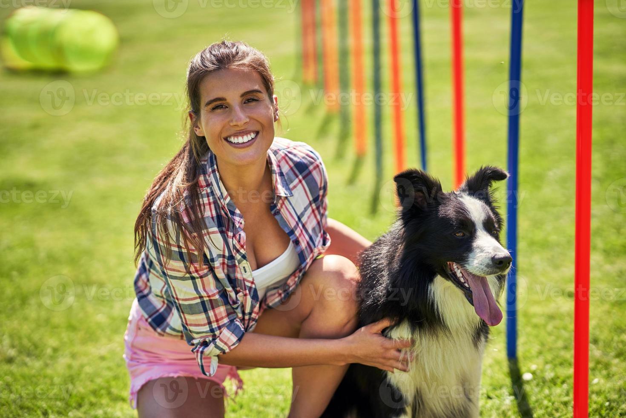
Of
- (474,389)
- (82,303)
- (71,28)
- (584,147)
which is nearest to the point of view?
(584,147)

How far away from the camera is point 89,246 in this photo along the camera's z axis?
34.8 ft

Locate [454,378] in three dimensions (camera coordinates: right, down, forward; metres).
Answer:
(0.66, 0.78, 4.88)

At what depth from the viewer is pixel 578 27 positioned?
3965 mm

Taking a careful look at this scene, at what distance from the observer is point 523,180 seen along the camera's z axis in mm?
11125

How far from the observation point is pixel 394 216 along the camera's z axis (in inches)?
192

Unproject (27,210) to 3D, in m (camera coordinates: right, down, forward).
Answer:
(-3.32, 0.02, 12.27)

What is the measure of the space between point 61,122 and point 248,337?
1490 centimetres

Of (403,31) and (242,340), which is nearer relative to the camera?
(242,340)

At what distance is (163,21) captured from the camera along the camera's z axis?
32125mm

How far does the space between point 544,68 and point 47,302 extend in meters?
10.7

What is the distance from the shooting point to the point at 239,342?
468cm

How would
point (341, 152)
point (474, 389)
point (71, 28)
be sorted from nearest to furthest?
point (474, 389) < point (341, 152) < point (71, 28)

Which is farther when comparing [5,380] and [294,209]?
[5,380]

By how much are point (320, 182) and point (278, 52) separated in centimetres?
1814

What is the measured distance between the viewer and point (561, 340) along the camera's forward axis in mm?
6629

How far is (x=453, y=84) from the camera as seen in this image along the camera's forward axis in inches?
279

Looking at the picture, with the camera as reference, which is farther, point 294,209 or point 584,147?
point 294,209

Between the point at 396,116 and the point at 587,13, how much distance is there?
19.6 feet

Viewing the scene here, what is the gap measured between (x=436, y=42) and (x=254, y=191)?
56.5 feet

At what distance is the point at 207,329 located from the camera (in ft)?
15.2

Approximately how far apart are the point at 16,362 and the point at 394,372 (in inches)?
136

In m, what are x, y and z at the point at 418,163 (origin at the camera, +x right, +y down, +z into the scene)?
(1.28, -0.55, 12.76)
